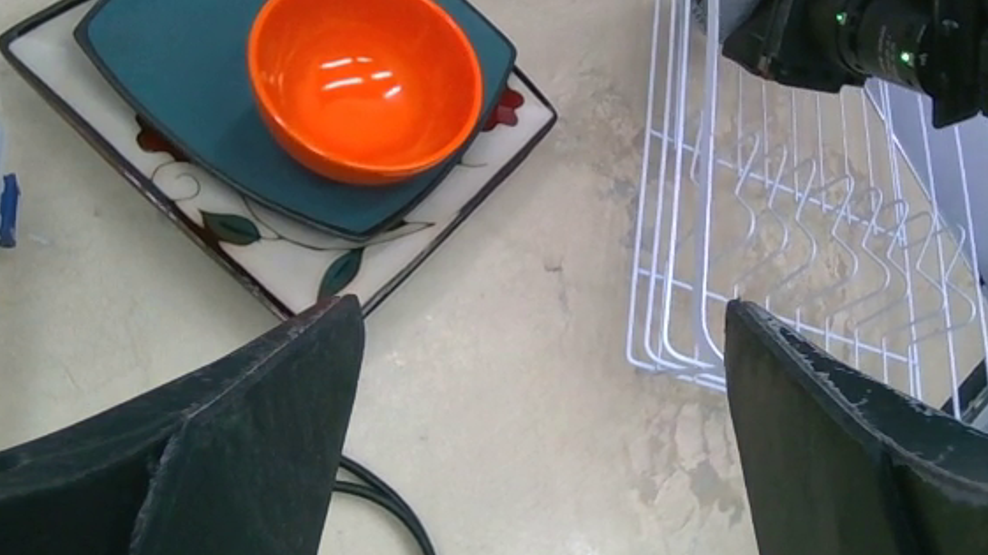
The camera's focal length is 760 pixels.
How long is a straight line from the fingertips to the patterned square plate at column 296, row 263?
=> About 26.2 centimetres.
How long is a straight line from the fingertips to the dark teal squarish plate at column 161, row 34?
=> About 31.5 centimetres.
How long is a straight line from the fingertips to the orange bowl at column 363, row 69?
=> About 27.9 centimetres.
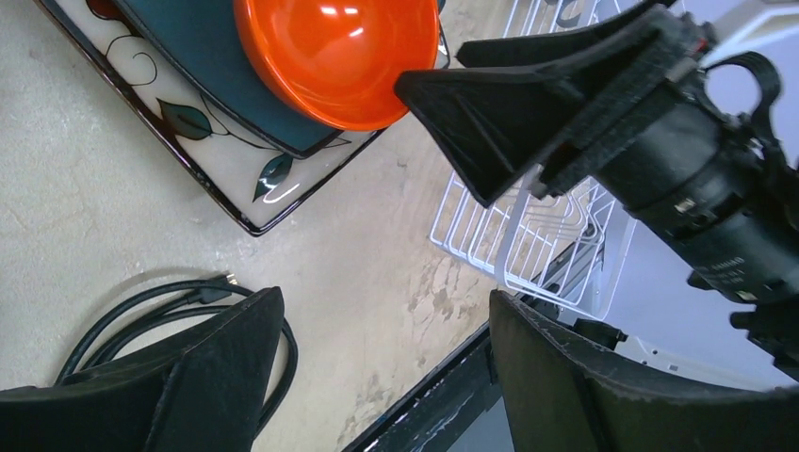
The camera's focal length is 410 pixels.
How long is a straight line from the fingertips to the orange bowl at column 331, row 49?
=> About 14.4 centimetres.
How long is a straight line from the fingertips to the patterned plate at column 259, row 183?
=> About 13.2 centimetres.
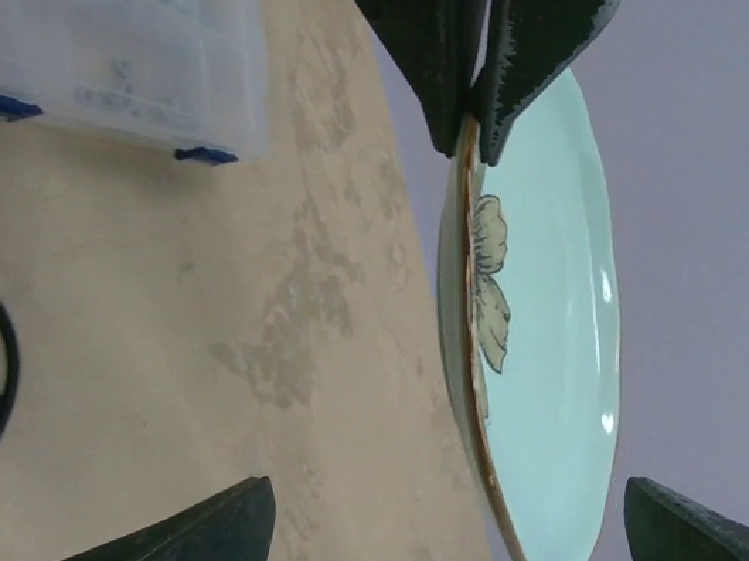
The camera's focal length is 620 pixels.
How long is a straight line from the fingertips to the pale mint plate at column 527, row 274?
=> About 11.1 centimetres.
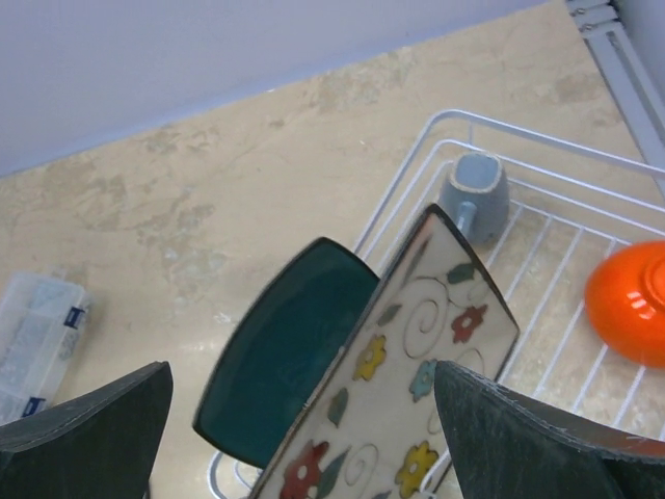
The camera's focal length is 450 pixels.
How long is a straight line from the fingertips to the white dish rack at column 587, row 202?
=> About 44.1 centimetres.
